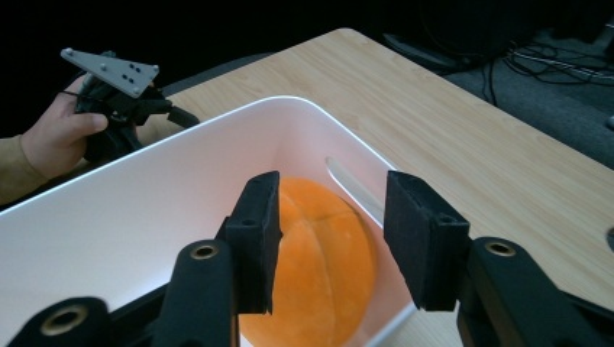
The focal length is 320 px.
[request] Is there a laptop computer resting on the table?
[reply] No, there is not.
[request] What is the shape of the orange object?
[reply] Rounded, like a ball.
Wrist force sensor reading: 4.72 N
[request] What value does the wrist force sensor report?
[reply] The wrist force sensor reports 4.72 N.
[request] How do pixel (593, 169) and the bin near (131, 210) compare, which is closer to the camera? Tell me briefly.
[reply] It looks like the bin near (131, 210) is nearer.
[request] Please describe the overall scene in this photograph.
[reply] A black two-fingered gripper is positioned over a white container holding a rounded orange object, on a table with a light wood-grain surface. At the left, a person's hand holds a black device fitted with a grey perforated plate. Dark cables lie on the floor in the background at the upper right.
